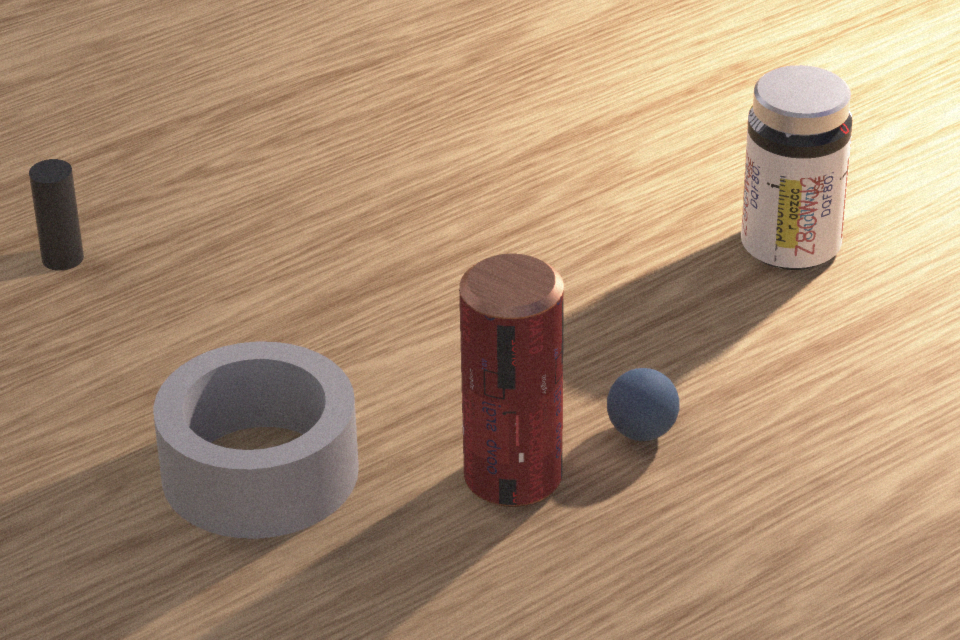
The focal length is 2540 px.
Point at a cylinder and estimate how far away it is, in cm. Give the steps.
Position in the image: (56, 214)
Opposite edges: (48, 159), (64, 269)
Apparent span = sqrt((64 - 48)^2 + (269 - 159)^2) = 111 px
Actual span ≈ 6.8 cm
Depth = focal length * actual span / apparent span = 2540 * 6.8 / 111 = 155.6 cm
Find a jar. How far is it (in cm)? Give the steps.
Position in the image: (796, 167)
Opposite edges: (787, 269), (804, 65)
Apparent span = sqrt((804 - 787)^2 + (269 - 65)^2) = 205 px
Actual span ≈ 12.1 cm
Depth = focal length * actual span / apparent span = 2540 * 12.1 / 205 = 149.9 cm
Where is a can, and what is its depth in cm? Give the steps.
Position in the image: (512, 379)
Opposite edges: (511, 254), (511, 506)
Apparent span = 506 - 254 = 252 px
Actual span ≈ 13.9 cm
Depth = focal length * actual span / apparent span = 2540 * 13.9 / 252 = 140.1 cm
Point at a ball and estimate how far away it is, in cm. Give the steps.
Position in the image: (643, 404)
Opposite edges: (607, 404), (679, 404)
Apparent span = 679 - 607 = 72 px
Actual span ≈ 3.9 cm
Depth = focal length * actual span / apparent span = 2540 * 3.9 / 72 = 137.6 cm
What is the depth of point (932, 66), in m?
1.696
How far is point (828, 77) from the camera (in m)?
1.478
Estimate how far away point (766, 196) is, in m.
1.486
